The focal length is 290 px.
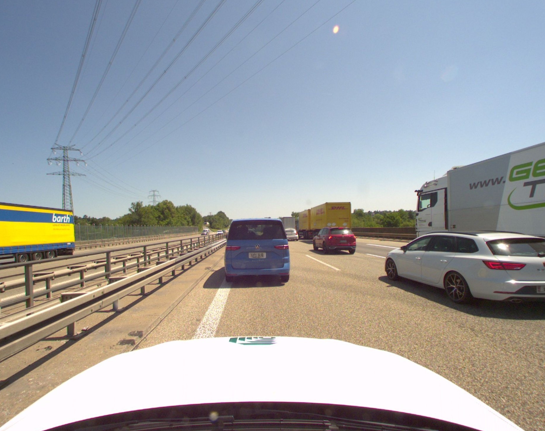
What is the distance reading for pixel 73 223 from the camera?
23.3m

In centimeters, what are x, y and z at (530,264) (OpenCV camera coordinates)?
(430, 83, 517)

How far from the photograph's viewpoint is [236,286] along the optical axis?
25.1 feet

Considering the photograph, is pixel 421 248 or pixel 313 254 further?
pixel 313 254

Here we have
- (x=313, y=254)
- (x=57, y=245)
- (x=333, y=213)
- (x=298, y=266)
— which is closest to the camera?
(x=298, y=266)

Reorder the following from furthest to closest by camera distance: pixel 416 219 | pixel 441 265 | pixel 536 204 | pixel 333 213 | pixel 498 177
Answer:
1. pixel 333 213
2. pixel 416 219
3. pixel 498 177
4. pixel 536 204
5. pixel 441 265

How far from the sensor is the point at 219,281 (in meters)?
8.42

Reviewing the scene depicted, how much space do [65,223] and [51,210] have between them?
1.84 meters

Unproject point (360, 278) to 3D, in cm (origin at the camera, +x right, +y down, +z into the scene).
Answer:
(264, 189, 886)

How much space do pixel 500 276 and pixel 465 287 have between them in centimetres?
67

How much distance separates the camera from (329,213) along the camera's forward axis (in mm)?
29088

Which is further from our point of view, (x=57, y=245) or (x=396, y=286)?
(x=57, y=245)

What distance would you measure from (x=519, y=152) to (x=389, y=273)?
487cm

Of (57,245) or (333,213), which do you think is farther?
(333,213)

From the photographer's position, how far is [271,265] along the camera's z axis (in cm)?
780

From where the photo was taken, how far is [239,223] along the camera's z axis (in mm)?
7916

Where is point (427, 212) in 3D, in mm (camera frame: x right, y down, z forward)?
(6496, -99, 12812)

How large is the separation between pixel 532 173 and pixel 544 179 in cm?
38

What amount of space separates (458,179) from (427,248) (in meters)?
5.31

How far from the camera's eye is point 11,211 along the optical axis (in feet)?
55.5

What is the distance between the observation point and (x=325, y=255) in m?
16.4

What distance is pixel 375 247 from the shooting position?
22.2m

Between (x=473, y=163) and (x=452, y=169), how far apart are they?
0.84 m
